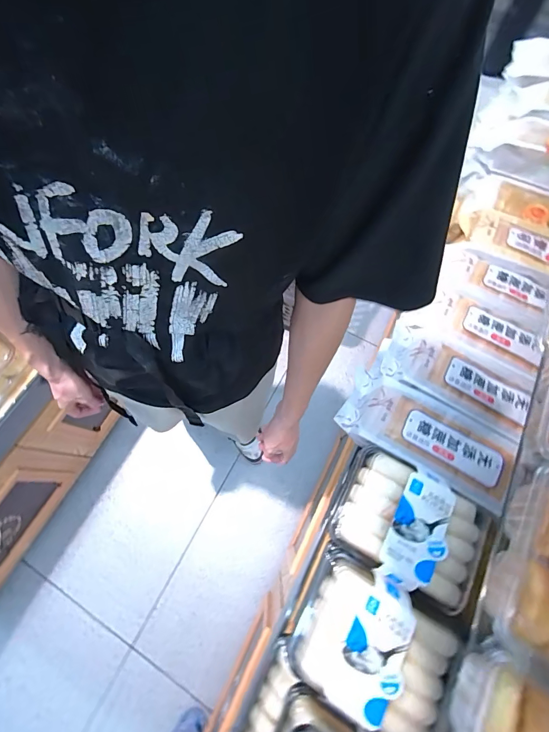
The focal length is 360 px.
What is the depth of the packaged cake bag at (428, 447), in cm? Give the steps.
Edges: (349, 396), (510, 481)
Actual span ~ 30.1 cm
Span in pixels = sqrt((510 - 349)**2 + (481 - 396)**2) = 182 px
Depth = focal length * actual span / span in pixels = 360 * 30.1 / 182 = 59.5 cm
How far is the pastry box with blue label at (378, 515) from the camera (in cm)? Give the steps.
Edges: (347, 487), (476, 570)
Actual span ~ 22.5 cm
Span in pixels = sqrt((476 - 347)**2 + (570 - 487)**2) = 153 px
Depth = focal length * actual span / span in pixels = 360 * 22.5 / 153 = 52.9 cm
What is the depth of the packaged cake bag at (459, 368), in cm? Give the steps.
Edges: (390, 335), (528, 409)
Actual span ~ 27.5 cm
Span in pixels = sqrt((528 - 390)**2 + (409 - 335)**2) = 157 px
Depth = focal length * actual span / span in pixels = 360 * 27.5 / 157 = 63.1 cm
